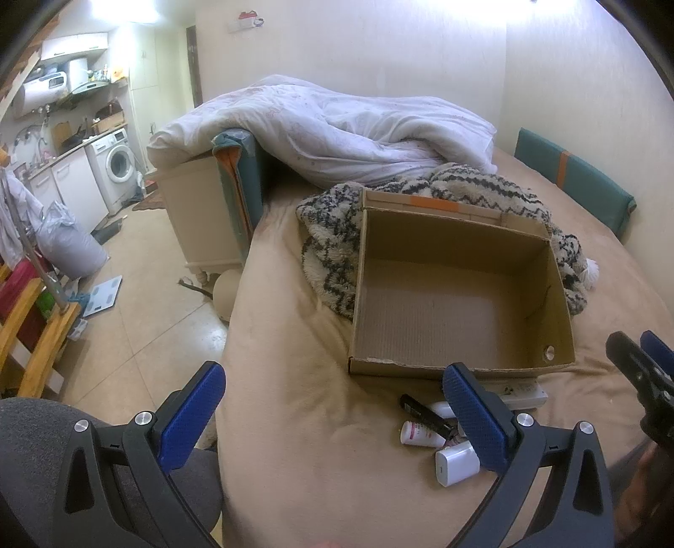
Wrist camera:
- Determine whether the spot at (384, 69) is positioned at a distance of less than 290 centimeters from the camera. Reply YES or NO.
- YES
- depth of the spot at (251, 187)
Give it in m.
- Looks like 0.536 meters.
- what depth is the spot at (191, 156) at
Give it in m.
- Roughly 0.620 meters.
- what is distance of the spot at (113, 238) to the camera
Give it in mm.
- Around 1495 millimeters.
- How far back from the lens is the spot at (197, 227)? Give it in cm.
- Around 83.5 centimeters.
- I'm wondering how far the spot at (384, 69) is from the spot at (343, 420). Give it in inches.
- ~71.9 inches
